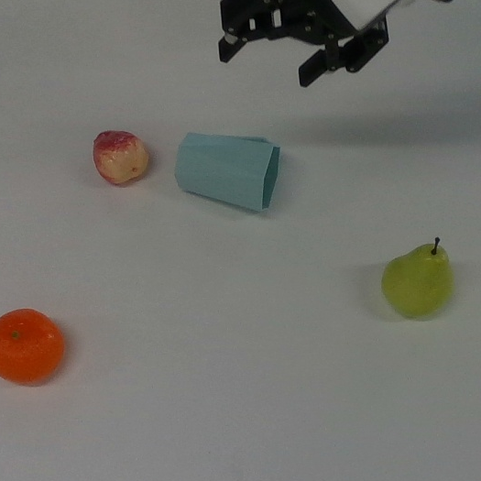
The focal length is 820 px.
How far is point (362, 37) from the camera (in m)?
0.748
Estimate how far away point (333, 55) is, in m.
0.750
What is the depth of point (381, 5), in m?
0.598
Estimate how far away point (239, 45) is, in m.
0.737
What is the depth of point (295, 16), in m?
0.702
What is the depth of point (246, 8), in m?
0.686
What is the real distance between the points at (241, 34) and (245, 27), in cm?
0.7
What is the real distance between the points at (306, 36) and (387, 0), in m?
0.143
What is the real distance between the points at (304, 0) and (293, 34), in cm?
3.7
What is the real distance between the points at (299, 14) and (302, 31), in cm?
1.6
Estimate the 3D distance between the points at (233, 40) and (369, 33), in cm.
12.4
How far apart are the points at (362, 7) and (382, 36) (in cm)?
15.1
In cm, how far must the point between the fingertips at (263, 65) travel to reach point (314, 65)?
5.0
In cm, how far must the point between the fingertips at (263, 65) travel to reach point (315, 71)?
5.1
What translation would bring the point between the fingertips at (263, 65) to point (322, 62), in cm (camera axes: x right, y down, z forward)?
5.7, -0.1, -0.6
